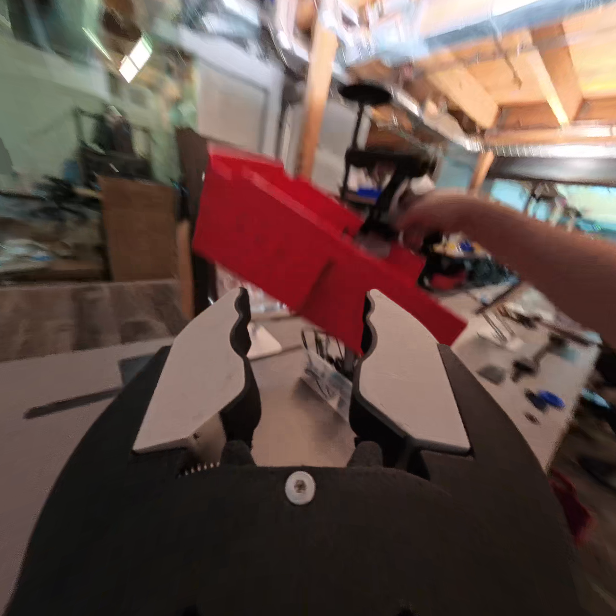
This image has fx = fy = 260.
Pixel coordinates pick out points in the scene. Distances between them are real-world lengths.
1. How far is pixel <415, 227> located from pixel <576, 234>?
Around 166 millimetres
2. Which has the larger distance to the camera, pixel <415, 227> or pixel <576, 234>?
Pixel <415, 227>
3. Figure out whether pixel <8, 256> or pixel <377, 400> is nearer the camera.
Pixel <377, 400>
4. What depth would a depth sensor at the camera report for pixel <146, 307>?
Around 2224 millimetres
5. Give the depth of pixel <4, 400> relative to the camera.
Around 451 millimetres
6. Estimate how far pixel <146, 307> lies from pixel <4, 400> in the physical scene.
Around 1976 millimetres
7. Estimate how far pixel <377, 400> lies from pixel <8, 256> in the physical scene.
Around 3581 millimetres
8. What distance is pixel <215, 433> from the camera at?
Around 65 millimetres
